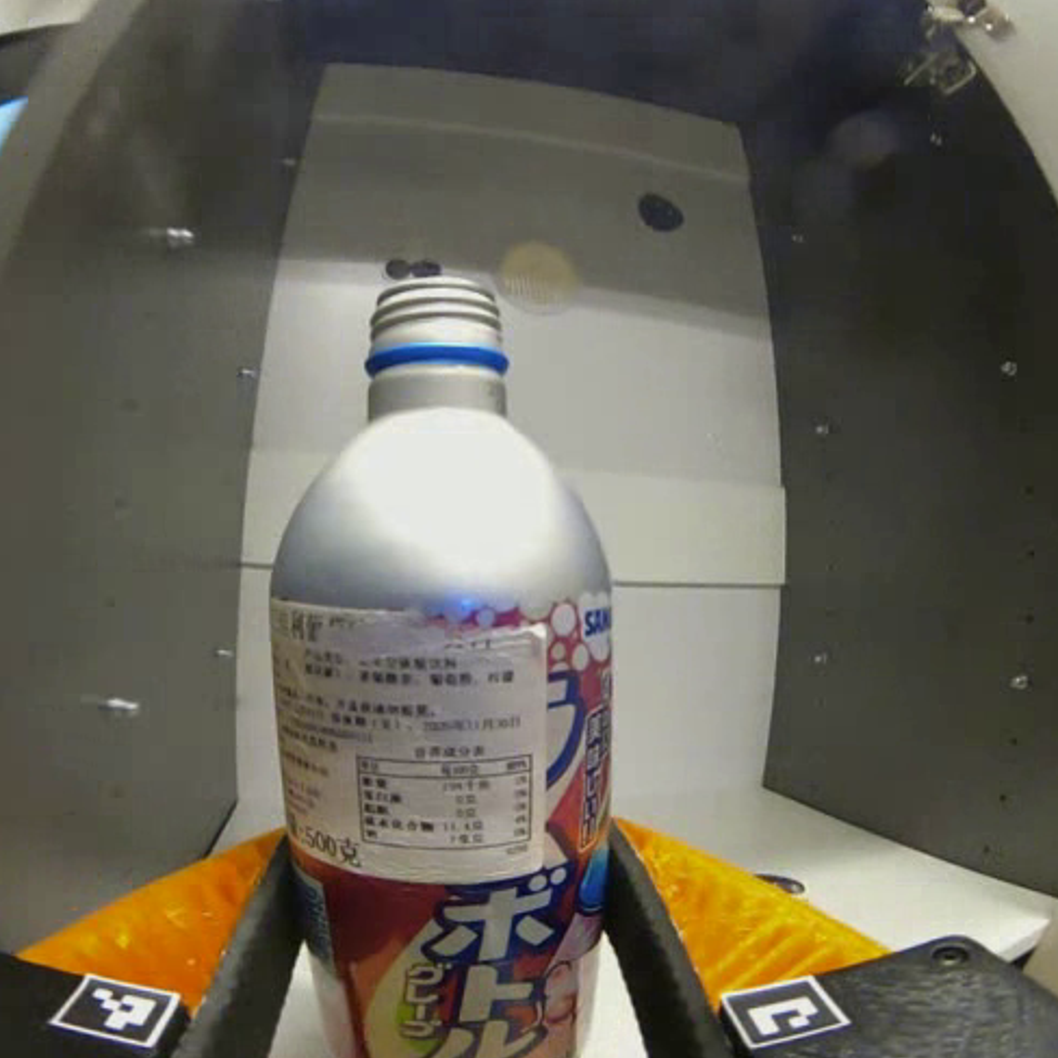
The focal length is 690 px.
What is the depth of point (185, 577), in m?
0.261
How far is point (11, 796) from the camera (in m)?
0.112
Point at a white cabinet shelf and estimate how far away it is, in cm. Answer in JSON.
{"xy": [827, 876], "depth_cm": 25.8}
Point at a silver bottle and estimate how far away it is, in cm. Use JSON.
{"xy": [436, 716], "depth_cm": 9.0}
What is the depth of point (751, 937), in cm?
8.4
